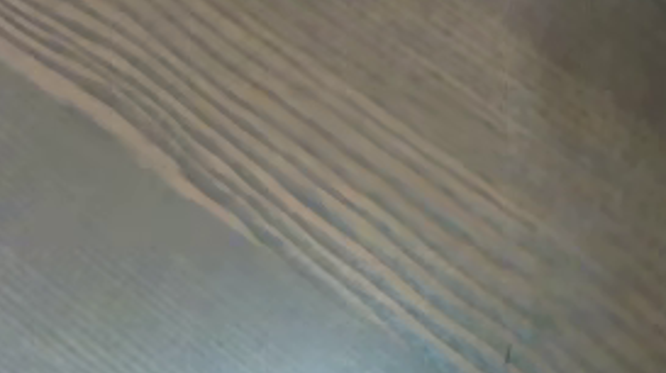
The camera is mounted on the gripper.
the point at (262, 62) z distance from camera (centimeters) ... 37
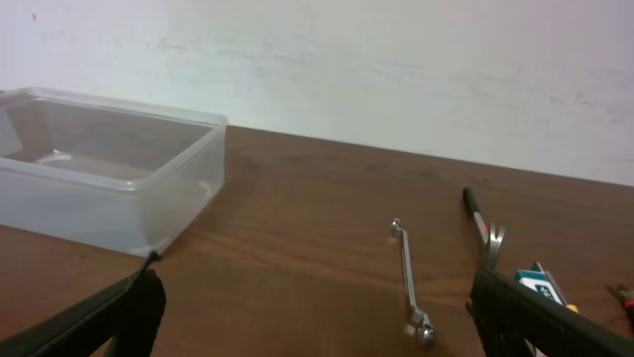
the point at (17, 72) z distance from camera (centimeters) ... 70
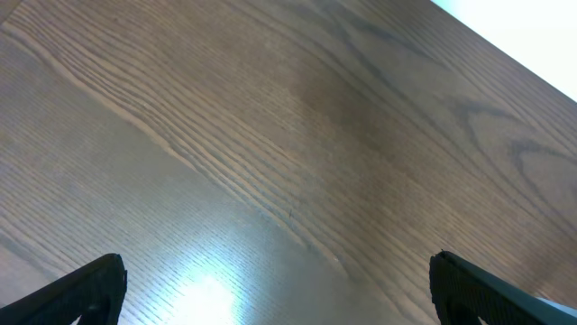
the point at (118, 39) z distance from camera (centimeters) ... 36
